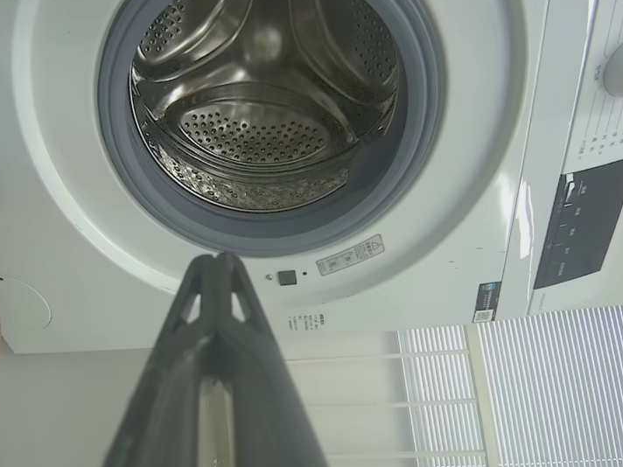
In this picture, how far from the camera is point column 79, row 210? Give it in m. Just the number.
0.475
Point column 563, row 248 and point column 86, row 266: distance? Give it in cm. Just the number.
57.2
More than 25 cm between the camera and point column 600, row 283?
Yes.
